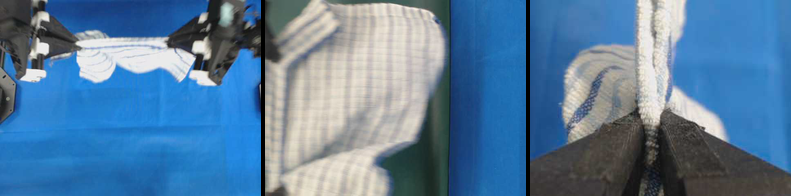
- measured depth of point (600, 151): 4 inches
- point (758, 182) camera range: 3 inches
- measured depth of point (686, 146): 4 inches
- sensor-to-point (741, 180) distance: 3 inches
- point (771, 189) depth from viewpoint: 3 inches
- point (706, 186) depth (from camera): 3 inches
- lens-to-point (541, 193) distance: 3 inches
